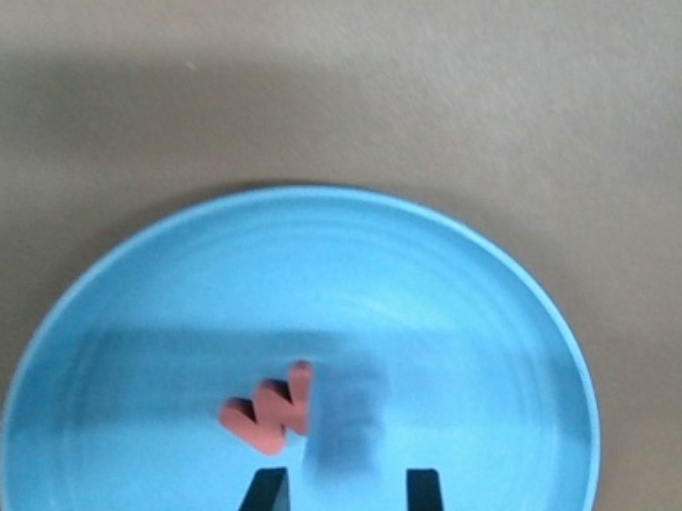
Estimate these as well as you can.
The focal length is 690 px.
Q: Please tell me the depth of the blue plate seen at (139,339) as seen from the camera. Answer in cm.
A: Depth: 23 cm.
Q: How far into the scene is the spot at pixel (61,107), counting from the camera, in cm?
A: Its depth is about 23 cm.
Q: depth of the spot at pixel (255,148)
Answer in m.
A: Around 0.23 m.
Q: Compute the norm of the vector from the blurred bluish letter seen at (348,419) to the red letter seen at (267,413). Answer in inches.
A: 1 in
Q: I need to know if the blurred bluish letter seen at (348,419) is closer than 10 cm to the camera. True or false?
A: false
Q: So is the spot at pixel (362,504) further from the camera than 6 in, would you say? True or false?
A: true
